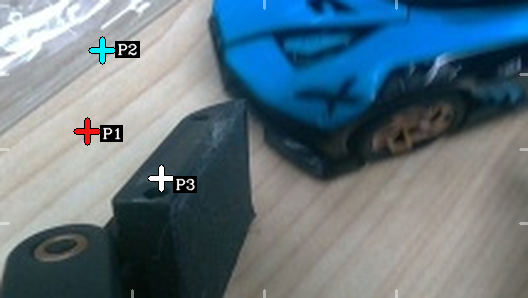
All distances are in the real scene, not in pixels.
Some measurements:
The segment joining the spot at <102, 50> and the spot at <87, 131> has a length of 22 millimetres.
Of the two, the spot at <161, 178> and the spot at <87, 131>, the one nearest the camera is the spot at <161, 178>.
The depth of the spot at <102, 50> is 133 millimetres.
